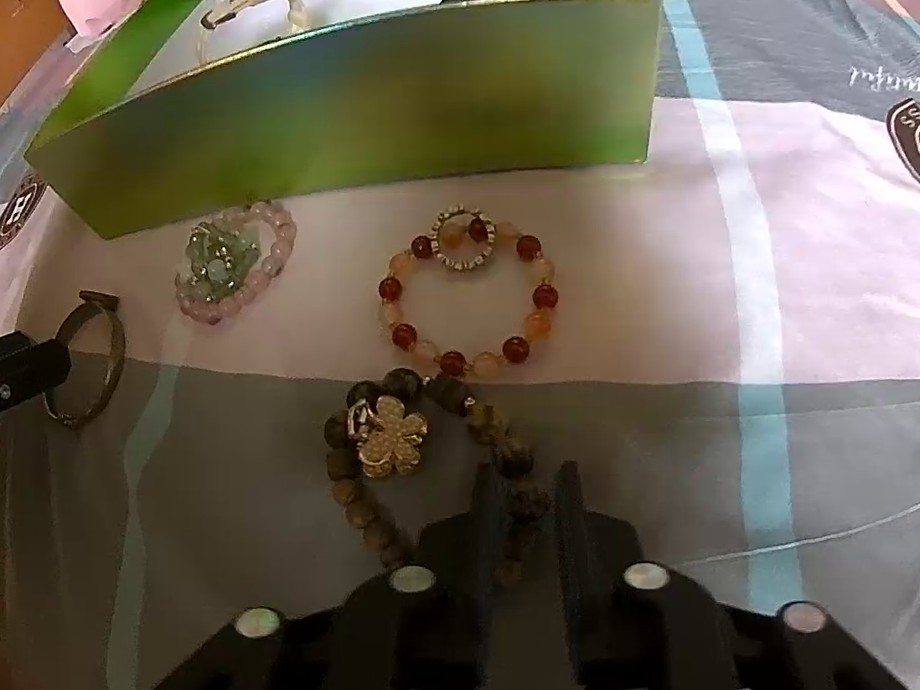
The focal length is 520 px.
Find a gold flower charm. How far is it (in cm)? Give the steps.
Pixel: (395, 436)
Opposite edges: (368, 433), (418, 446)
Size in the image = √((418 - 368)² + (446 - 433)²) = 52 px
Real size ≈ 1.4 cm
Depth = focal length · real size / size in the image = 520 · 1.4 / 52 = 14.0 cm
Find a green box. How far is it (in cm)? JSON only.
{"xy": [521, 80], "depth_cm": 14.6}
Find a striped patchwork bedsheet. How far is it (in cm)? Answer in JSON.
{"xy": [865, 364], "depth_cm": 14.2}
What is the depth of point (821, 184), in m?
0.173
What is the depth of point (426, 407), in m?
0.149
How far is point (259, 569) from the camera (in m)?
0.130
